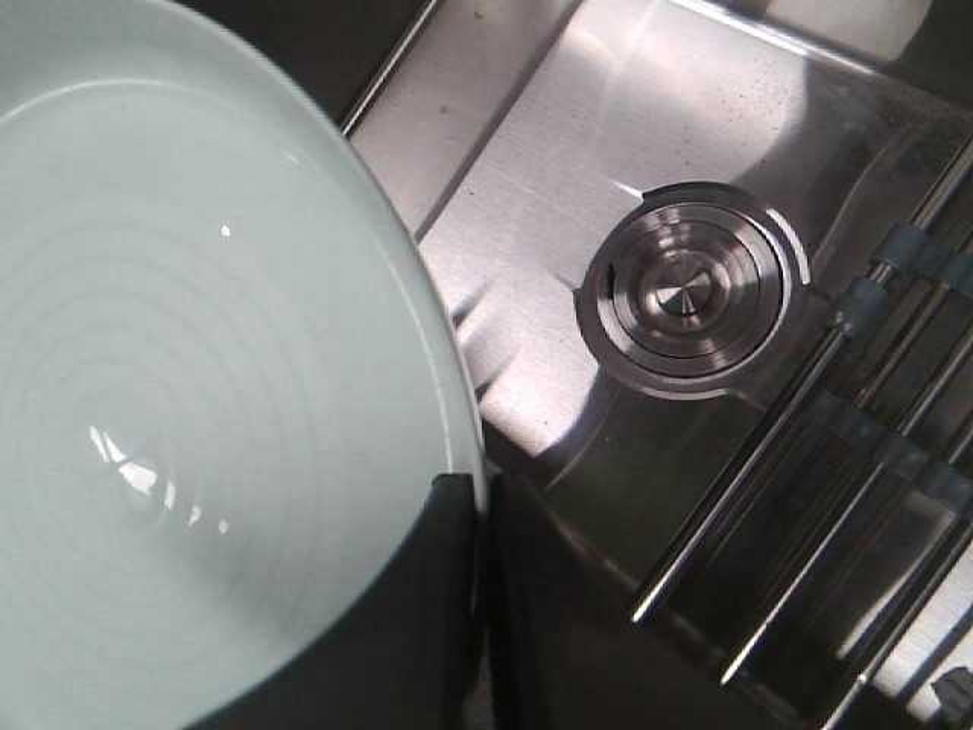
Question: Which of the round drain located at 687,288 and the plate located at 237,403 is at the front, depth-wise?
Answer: The plate

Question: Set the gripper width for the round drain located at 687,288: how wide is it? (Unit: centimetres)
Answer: 11.3 cm

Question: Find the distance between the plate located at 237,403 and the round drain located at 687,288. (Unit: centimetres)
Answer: 34.8 cm

